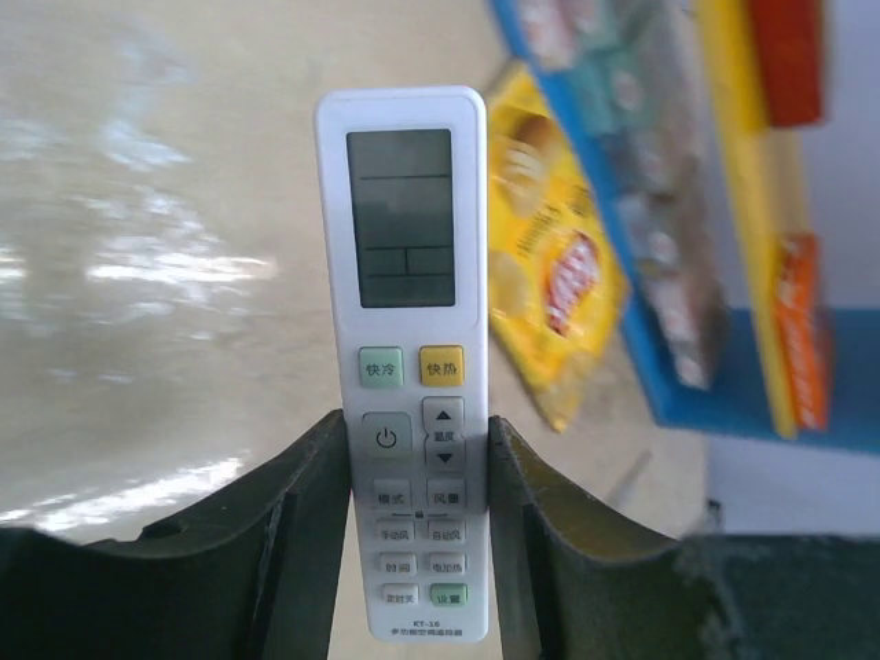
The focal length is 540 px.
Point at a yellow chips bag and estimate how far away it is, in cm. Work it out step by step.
Position in the image: (557, 285)
Edges: (552, 119), (561, 429)
Apparent span = √((561 - 552)² + (429 - 119)²) = 310 px
True span ≈ 24.9 cm
Distance from the camera = focal length × true span / apparent span = 540 × 24.9 / 310 = 43.4 cm
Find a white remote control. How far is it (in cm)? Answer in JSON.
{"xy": [402, 151], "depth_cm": 10.7}
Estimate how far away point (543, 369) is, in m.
0.41
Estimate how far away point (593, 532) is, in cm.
7.3
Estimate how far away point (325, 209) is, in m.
0.11
